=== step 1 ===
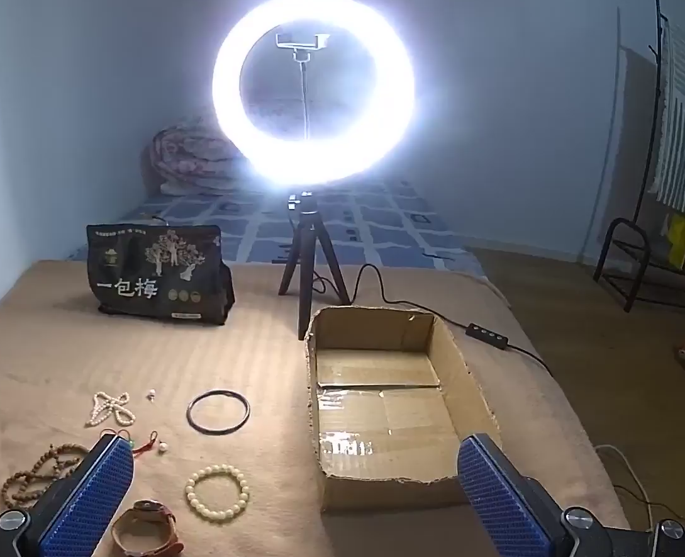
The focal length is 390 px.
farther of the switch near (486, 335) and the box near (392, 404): switch
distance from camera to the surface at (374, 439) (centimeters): 37.3
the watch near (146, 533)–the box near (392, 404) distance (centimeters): 29.3
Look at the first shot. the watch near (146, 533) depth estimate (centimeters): 24.6
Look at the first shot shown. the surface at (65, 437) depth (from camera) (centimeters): 31.6
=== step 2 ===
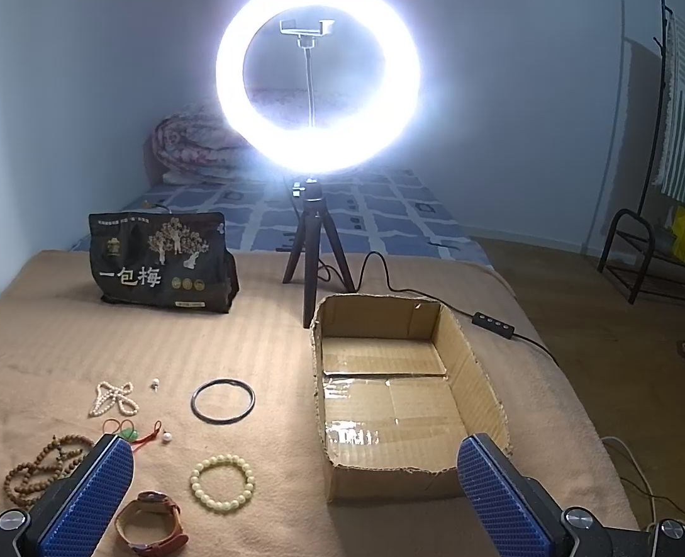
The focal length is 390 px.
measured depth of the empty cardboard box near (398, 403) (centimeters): 40.9
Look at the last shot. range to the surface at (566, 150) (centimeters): 168.5
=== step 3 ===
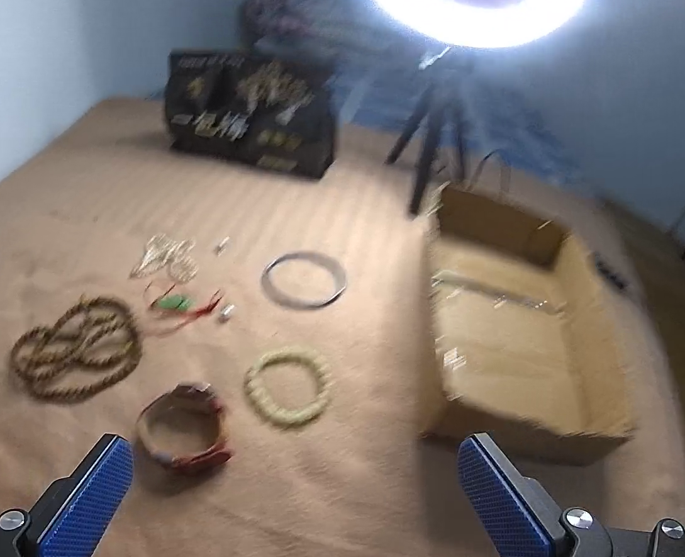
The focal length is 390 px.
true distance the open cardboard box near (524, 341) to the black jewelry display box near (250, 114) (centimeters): 39.7
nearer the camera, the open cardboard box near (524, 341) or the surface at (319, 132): open cardboard box near (524, 341)
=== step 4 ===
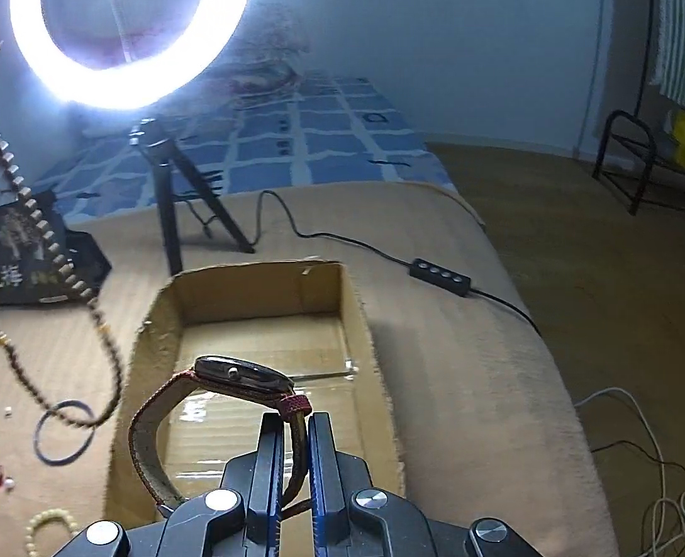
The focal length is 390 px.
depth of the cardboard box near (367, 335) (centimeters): 27.5
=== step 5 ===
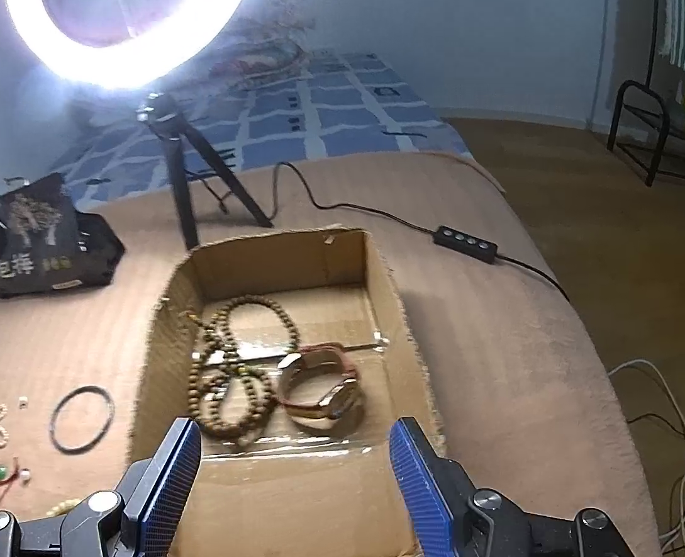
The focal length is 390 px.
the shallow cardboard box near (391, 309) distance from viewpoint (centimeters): 27.6
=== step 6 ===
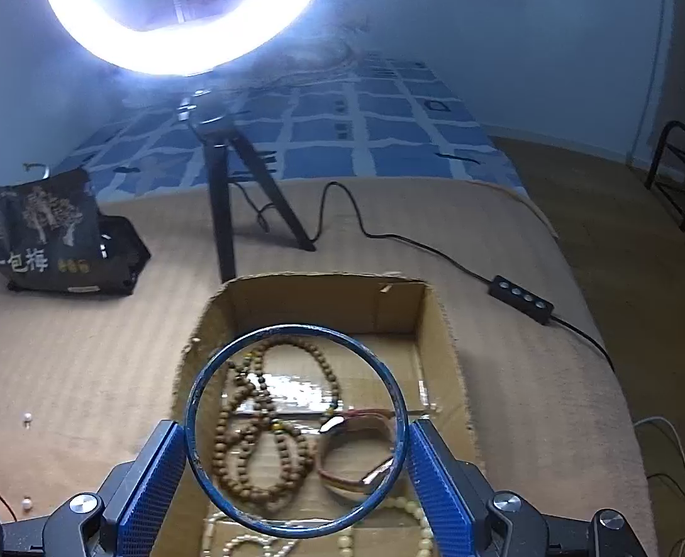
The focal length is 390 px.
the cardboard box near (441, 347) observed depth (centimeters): 25.9
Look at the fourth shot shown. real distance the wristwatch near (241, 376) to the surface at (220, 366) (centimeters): 0.7
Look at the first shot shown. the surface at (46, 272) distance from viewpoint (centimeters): 63.0
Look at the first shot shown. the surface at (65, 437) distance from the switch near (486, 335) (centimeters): 58.7
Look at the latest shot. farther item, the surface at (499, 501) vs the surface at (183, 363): surface at (183, 363)
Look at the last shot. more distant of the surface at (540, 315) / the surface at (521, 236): surface at (521, 236)
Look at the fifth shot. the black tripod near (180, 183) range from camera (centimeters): 35.3
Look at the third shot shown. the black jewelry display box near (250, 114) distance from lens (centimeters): 44.4
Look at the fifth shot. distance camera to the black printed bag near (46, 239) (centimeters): 35.1
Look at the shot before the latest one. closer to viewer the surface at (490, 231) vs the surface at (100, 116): surface at (490, 231)
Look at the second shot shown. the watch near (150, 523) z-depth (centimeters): 24.9
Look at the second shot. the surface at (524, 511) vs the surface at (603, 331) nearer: surface at (524, 511)
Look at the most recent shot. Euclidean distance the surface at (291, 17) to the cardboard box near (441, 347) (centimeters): 24.8
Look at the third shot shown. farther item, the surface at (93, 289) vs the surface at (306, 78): surface at (306, 78)
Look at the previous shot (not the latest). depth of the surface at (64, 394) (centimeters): 28.1
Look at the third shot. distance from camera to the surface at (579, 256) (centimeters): 35.5
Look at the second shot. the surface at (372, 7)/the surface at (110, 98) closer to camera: surface at (372, 7)
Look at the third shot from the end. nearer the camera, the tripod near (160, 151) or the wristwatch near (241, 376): wristwatch
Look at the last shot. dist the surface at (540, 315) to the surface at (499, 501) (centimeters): 30.8
